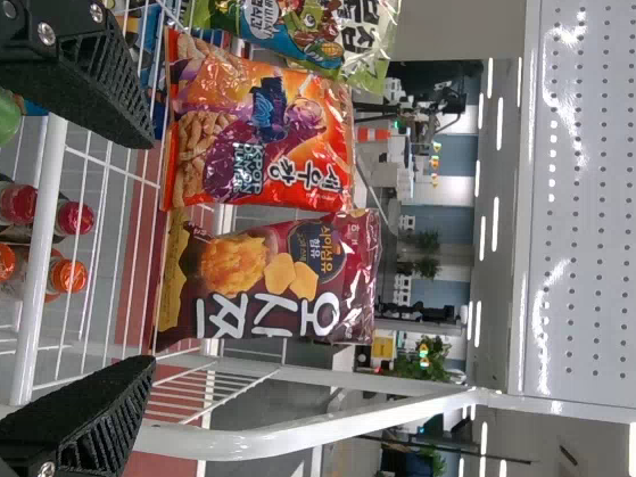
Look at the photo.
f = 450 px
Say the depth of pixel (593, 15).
0.467 m

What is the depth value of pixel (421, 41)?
2.206 m

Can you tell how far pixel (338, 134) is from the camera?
0.519 m

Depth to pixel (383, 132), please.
4.144 m

